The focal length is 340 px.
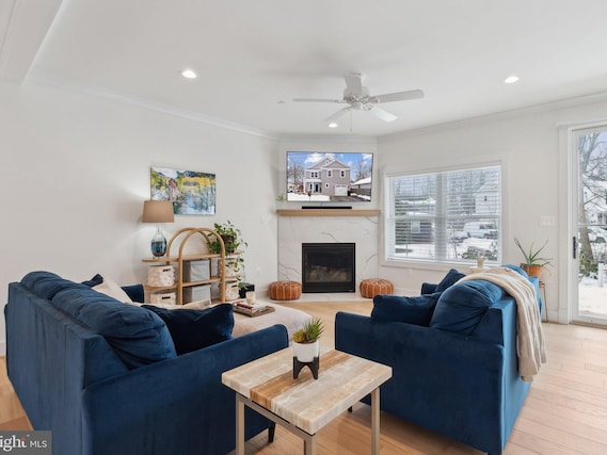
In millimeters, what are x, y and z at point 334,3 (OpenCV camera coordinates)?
(209, -1488, 2223)

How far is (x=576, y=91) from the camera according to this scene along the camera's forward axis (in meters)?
3.56

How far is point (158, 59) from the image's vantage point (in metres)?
3.01

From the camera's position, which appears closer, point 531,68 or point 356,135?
point 531,68

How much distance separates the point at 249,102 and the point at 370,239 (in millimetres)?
2891

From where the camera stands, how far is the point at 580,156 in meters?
3.90

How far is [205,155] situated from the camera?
4.64 meters

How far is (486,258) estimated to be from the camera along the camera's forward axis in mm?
4593

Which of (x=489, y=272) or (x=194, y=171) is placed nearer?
(x=489, y=272)

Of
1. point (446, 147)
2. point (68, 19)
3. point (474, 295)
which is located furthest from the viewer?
point (446, 147)

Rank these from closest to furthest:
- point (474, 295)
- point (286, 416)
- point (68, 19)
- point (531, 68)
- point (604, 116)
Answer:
point (286, 416) < point (474, 295) < point (68, 19) < point (531, 68) < point (604, 116)

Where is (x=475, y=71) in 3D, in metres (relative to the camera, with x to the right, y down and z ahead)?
(1.65, -1.50, 3.15)

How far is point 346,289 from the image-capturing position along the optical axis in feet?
18.4

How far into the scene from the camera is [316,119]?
470 cm

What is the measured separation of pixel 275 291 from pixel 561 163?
4175 mm

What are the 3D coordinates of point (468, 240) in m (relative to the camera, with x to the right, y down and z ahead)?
(2.40, 0.19, 4.76)

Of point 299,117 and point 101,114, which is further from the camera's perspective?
point 299,117

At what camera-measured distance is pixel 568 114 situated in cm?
385

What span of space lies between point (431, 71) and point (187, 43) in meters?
2.20

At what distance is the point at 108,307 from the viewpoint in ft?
4.70

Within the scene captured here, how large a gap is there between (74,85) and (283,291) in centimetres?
358

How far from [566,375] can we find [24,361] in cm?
380

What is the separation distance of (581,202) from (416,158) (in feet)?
7.13
